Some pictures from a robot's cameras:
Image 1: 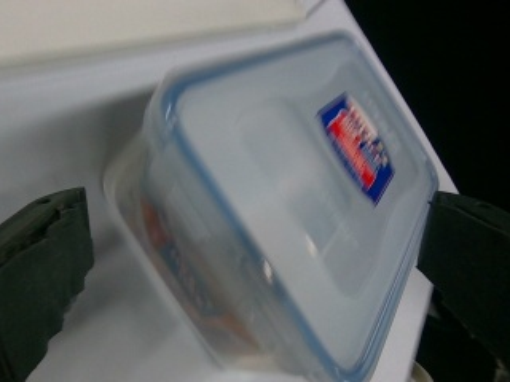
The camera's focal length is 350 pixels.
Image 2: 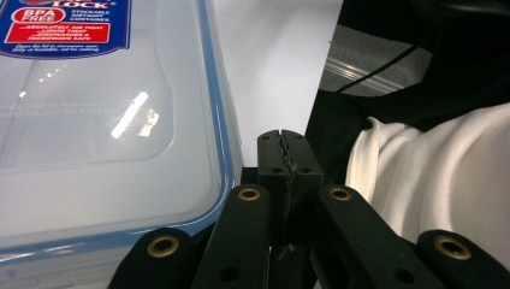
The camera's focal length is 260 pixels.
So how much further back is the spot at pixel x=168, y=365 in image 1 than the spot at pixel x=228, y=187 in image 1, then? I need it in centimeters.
approx. 3.0 centimetres
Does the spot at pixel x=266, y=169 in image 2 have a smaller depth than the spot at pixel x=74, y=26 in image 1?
yes
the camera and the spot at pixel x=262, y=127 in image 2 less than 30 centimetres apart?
yes
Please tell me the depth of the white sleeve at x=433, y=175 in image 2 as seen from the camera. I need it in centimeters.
approx. 17.2 centimetres
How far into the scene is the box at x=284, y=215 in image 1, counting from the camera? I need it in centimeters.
approx. 12.6 centimetres
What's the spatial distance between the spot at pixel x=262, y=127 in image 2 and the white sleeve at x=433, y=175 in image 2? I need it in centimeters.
approx. 11.9 centimetres
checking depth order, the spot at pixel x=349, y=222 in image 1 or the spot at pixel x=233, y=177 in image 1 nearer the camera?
the spot at pixel x=233, y=177 in image 1
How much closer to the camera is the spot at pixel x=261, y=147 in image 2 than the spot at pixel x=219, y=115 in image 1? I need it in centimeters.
2.5 centimetres
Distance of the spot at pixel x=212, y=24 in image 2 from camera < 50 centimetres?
yes
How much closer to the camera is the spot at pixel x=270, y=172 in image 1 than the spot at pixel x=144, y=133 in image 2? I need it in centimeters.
4.0 centimetres
